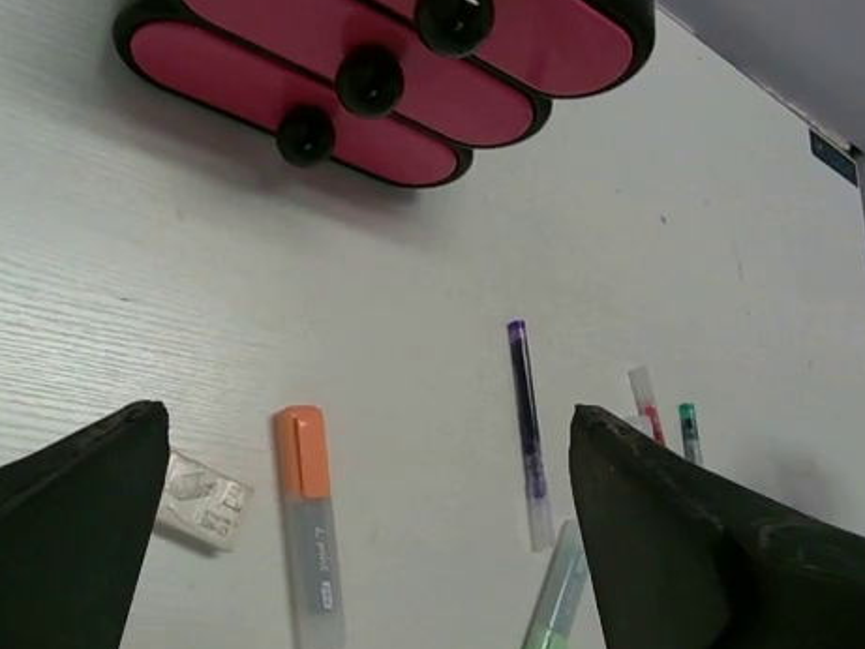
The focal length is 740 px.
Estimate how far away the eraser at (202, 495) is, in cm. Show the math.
Physical size ≈ 2.9 cm
Edges: (188, 534), (212, 469)
Apparent size = sqrt((212 - 188)^2 + (534 - 469)^2) = 69 px
Distance = focal length * physical size / apparent size = 740 * 2.9 / 69 = 31.1 cm
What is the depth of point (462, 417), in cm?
43.7
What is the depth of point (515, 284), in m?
0.486
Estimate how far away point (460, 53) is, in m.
0.278
